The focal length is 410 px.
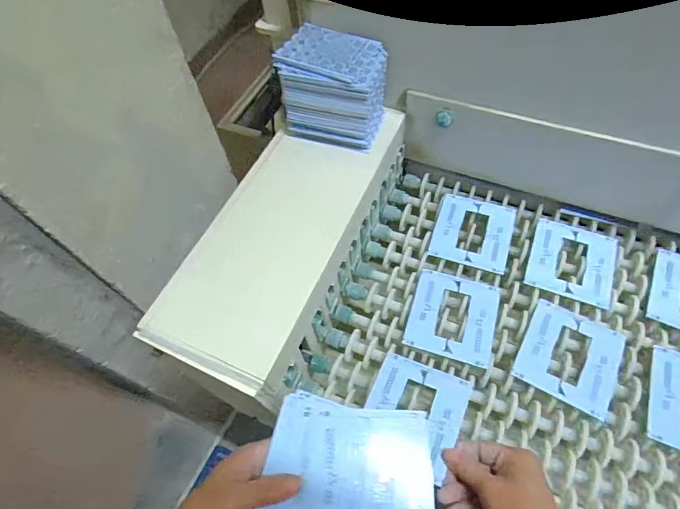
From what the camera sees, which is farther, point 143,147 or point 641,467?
point 143,147

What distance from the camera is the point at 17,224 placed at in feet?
1.766

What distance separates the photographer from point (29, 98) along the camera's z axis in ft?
1.673

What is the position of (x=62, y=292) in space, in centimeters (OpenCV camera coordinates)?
(-42.8, 5.9, 63.6)

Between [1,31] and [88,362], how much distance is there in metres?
0.541

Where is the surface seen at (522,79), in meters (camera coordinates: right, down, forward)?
(0.506, -0.487, 1.140)

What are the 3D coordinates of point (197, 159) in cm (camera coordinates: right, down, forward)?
(-27.6, -18.5, 79.8)

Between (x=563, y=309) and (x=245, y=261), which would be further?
(x=563, y=309)

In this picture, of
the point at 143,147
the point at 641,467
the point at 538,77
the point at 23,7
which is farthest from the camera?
the point at 538,77

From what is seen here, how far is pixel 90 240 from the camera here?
0.662m

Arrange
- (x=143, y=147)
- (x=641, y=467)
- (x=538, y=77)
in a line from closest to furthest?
(x=641, y=467)
(x=143, y=147)
(x=538, y=77)

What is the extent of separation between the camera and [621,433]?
0.439m

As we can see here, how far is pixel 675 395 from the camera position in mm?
448

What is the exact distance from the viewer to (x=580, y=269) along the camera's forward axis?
0.542 metres

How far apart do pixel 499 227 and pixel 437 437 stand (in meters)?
0.294

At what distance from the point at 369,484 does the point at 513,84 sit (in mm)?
1155

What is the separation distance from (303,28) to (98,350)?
647mm

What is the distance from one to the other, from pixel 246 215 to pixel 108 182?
32.2 cm

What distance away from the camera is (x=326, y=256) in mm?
459

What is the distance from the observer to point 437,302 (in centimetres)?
51.8

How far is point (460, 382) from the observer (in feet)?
1.468

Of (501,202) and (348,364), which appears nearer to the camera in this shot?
(348,364)

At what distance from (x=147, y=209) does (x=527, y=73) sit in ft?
3.384
